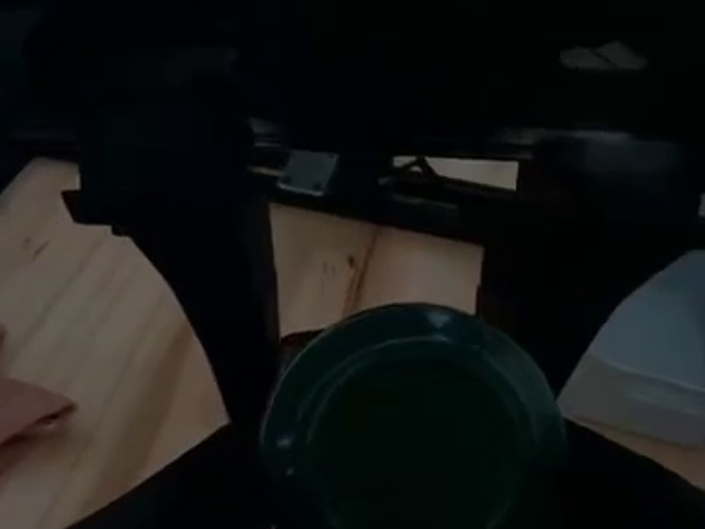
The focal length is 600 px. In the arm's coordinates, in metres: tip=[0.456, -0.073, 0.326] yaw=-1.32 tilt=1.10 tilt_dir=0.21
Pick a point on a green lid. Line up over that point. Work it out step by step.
Green lid: at (414, 450)
Where the gripper would land: (398, 439)
Error right in the image ≈ -0.002 m
Error up in the image ≈ -0.015 m
Image right, in the arm's axes = (cos(yaw), sin(yaw)) = (cos(-1.32), sin(-1.32)) = (0.248, -0.969)
Image up, in the arm's axes = (-sin(yaw), cos(yaw)) = (0.969, 0.248)
Move = error right × image right + error up × image up = -0.002 × (0.248, -0.969) + (-0.015) × (0.969, 0.248) = (-0.015, -0.002) m
Goal = tip + move = (0.456, -0.073) + (-0.015, -0.002) = (0.441, -0.075) m
Distance to move = √((-0.015)² + (-0.002)²) = 0.015 m
Lined up to begin with (within 0.02 m)? 0.015 < 0.02, so yes
